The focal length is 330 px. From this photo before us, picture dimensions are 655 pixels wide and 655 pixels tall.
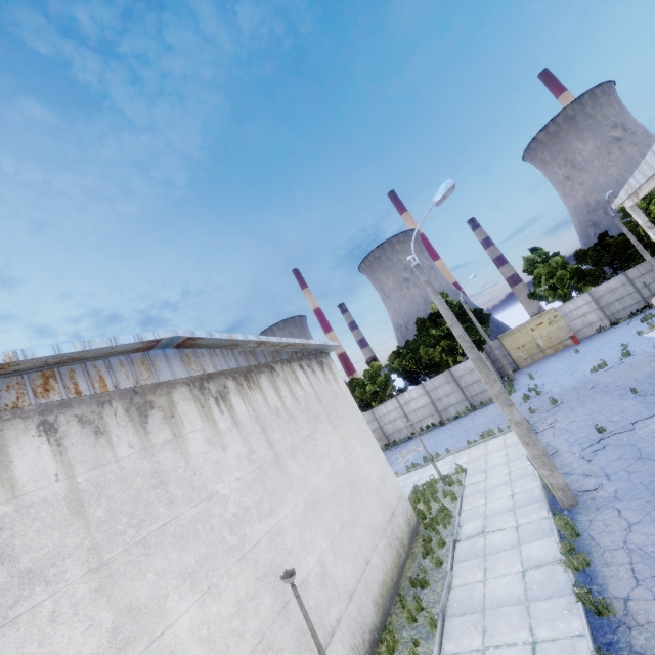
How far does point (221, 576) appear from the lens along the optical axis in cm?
618

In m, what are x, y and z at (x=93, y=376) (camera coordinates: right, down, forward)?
(-4.49, 0.93, 6.29)

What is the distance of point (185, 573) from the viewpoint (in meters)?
5.74

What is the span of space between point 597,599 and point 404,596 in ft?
16.0

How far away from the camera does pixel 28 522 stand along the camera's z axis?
179 inches

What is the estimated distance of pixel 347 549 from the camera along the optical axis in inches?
363

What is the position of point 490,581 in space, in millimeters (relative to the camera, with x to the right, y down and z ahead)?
(4163, 6486, 8352)

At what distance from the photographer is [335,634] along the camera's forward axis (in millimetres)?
7457

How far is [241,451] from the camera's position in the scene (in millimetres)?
8094

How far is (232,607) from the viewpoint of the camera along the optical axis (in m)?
6.05

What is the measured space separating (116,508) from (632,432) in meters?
15.5

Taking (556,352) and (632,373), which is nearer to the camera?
(632,373)

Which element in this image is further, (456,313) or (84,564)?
(456,313)

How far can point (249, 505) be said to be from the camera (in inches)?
294

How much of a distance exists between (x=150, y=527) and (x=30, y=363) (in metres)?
3.38

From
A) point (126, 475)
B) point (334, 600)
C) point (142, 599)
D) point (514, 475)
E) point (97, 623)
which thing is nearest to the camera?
point (97, 623)

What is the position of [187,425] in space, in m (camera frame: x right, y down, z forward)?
(-3.12, 2.19, 7.32)

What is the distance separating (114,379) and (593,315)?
38.1 metres

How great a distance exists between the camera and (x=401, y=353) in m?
34.9

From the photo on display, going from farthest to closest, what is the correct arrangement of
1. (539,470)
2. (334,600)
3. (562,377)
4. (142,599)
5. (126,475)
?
(562,377), (539,470), (334,600), (126,475), (142,599)

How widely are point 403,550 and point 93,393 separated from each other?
429 inches

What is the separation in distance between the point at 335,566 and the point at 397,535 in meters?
3.94

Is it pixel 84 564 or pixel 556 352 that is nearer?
pixel 84 564
